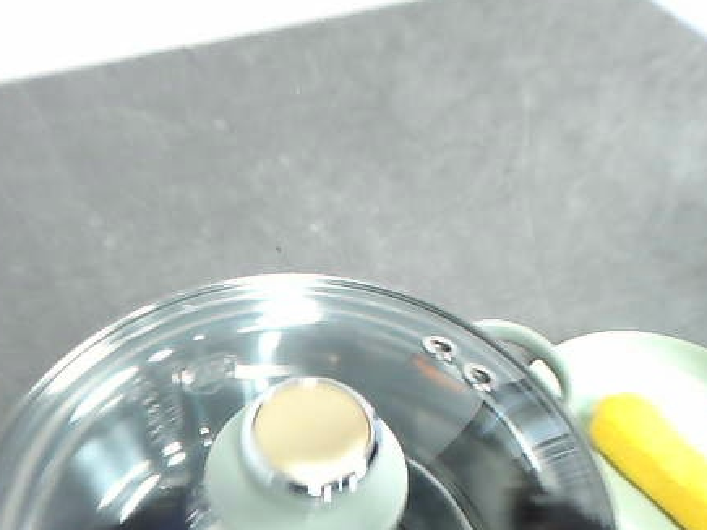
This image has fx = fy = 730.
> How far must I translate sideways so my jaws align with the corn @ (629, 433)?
right: 16.3 cm
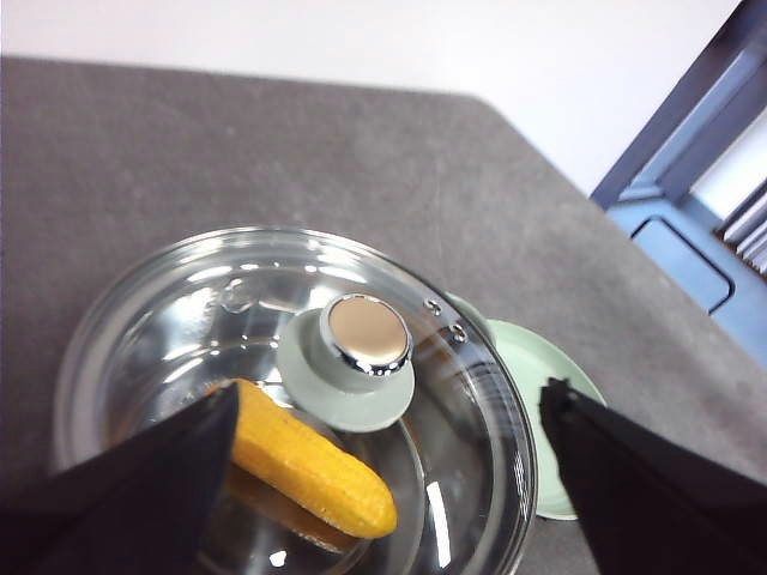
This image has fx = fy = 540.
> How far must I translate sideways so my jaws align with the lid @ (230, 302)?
left: 9.9 cm
